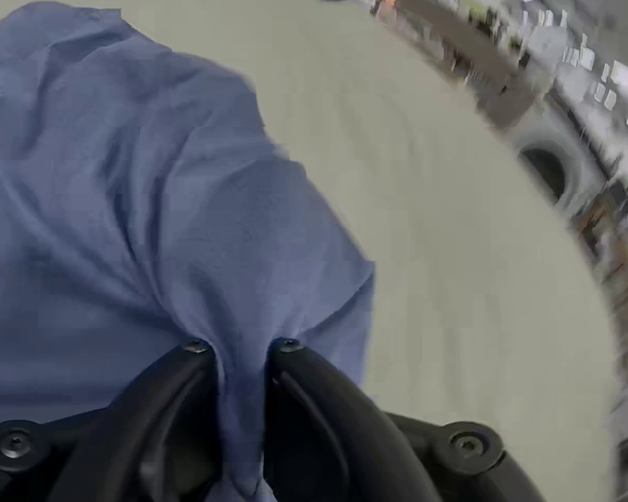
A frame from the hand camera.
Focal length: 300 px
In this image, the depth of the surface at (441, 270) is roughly 278 mm.
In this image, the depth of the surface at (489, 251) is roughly 360 mm.
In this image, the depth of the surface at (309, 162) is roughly 231 mm.
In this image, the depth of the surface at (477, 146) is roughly 537 mm.
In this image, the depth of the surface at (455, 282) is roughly 285 mm.
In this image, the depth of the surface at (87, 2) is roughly 169 mm.
